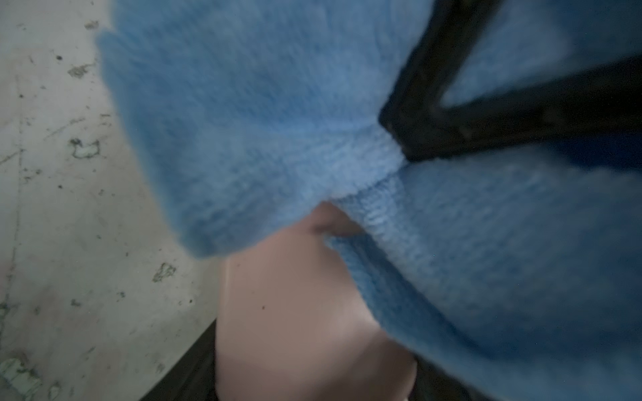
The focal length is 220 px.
Looking through the camera, the bench near (69,208) is about 9.8cm away.
Along the camera's viewing axis, point (80,127) is 10.4cm out.
In this photo, of point (123,158) and point (353,67), the one closer to the camera is point (353,67).
The scene depth at point (376,49) is 4.9cm.
